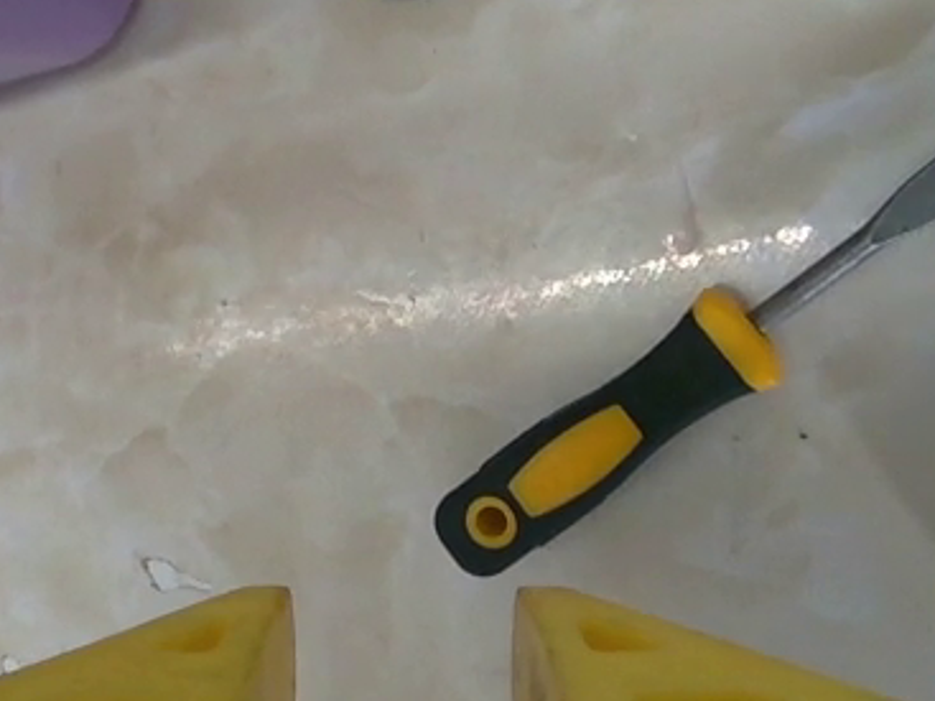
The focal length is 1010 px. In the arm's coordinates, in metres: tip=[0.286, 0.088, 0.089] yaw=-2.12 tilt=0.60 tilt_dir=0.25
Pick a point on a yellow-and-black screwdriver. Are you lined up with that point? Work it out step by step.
Yellow-and-black screwdriver: at (582, 452)
Going straight down, the gripper lands at: (591, 473)
Gap right in the picture ≈ -0.002 m
Gap up in the picture ≈ 0.003 m
Picture right, in the arm's axes = (cos(yaw), sin(yaw)) = (cos(-2.12), sin(-2.12)) = (-0.522, -0.853)
Picture up, in the arm's axes = (-sin(yaw), cos(yaw)) = (0.853, -0.522)
Move = gap right × picture right + gap up × picture up = -0.002 × (-0.522, -0.853) + 0.003 × (0.853, -0.522) = (0.004, 0.000) m
New position = tip + move = (0.286, 0.088) + (0.004, 0.000) = (0.290, 0.088) m
Distance to move = √(0.004² + 0.000²) = 0.004 m
Lined up (within 0.02 m)? 0.004 < 0.02, so yes
